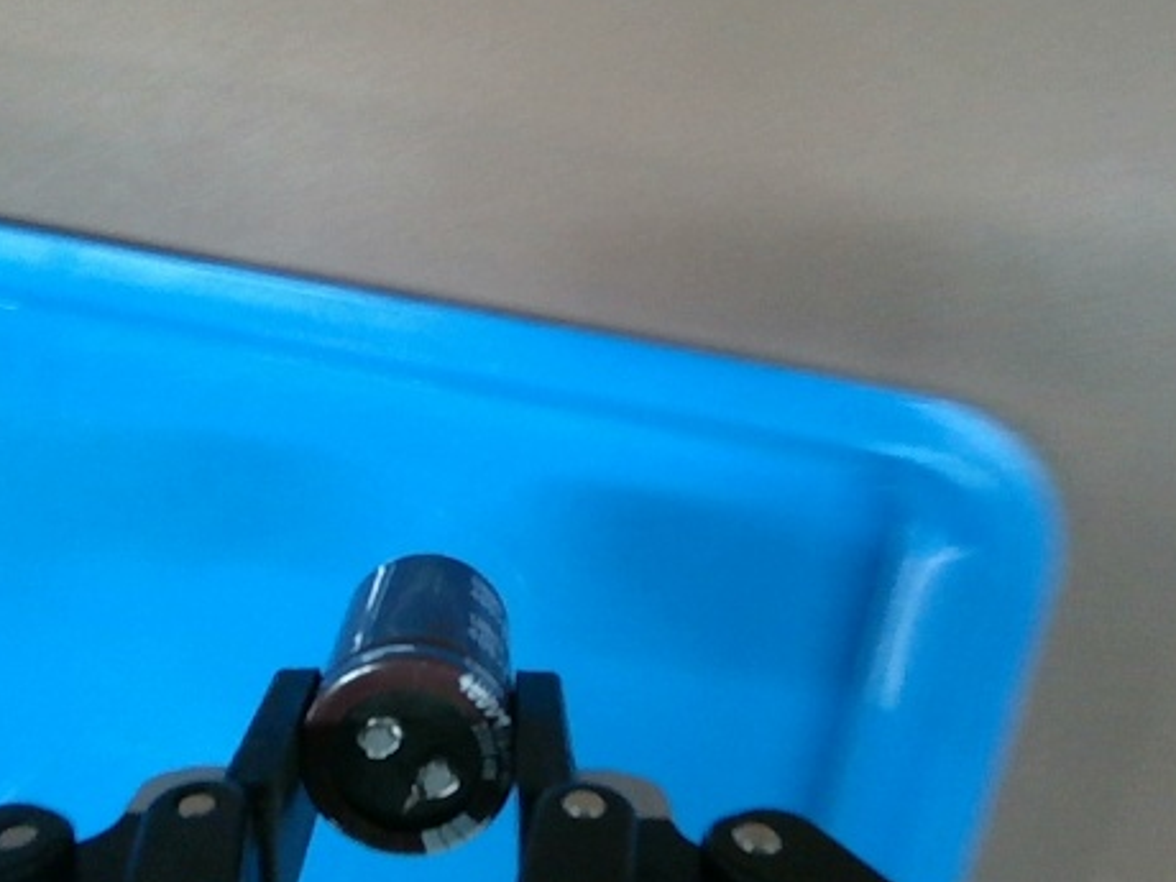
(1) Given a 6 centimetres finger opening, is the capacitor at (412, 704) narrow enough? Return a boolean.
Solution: true
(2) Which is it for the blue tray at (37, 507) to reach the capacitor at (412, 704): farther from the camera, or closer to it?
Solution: closer
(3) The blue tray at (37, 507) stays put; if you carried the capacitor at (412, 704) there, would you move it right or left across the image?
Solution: left
